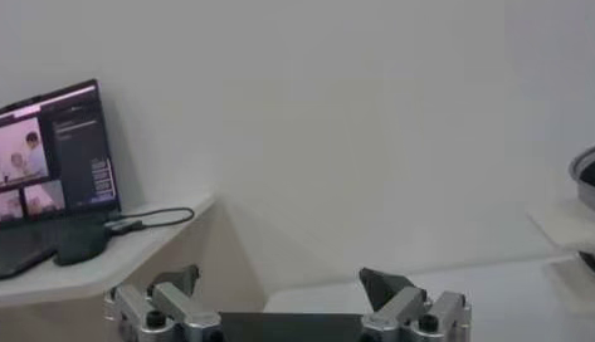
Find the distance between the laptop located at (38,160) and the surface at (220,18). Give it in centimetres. approx 45.6 centimetres
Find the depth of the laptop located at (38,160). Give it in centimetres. Roughly 77.3 centimetres from the viewpoint.
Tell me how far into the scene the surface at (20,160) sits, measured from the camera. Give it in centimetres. Roughly 78.2 centimetres.
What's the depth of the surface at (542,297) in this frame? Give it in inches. 22.6 inches or so.
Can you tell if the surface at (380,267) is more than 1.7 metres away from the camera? No
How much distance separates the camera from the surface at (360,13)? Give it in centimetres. The surface at (360,13) sits about 65.0 centimetres away.
